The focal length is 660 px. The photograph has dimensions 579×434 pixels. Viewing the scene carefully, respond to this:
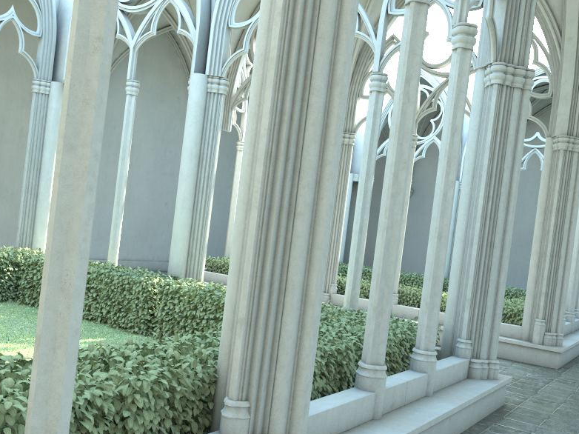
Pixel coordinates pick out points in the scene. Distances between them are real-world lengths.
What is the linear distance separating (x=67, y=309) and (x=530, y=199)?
23.9 metres

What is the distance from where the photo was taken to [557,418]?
7.79 m

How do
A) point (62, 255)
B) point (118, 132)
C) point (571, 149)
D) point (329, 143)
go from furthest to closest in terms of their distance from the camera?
1. point (118, 132)
2. point (571, 149)
3. point (329, 143)
4. point (62, 255)

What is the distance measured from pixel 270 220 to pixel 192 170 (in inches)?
256

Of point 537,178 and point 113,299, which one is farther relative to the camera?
point 537,178

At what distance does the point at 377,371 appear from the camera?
542cm

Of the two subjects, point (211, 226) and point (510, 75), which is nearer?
point (510, 75)

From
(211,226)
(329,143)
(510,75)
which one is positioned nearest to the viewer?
(329,143)

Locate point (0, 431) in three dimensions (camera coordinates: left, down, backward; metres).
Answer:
(1.38, 1.02, -3.07)

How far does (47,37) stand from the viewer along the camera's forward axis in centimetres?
1228

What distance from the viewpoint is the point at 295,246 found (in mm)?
3892

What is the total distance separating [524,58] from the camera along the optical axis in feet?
26.2

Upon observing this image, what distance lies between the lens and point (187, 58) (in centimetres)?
2158

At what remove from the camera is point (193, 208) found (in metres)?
10.3

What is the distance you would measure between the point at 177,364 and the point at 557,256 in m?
9.39

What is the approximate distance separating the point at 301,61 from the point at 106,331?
21.5ft

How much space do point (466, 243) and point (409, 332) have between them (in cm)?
152

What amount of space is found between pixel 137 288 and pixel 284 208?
6.03m

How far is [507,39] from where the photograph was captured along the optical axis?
7890 millimetres

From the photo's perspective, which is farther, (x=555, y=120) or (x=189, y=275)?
(x=555, y=120)

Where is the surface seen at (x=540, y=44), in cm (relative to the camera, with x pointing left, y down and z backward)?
(-464, -318, -1242)

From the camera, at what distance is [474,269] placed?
7741 millimetres

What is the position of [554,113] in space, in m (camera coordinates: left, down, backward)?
(-4.77, -1.85, -12.01)
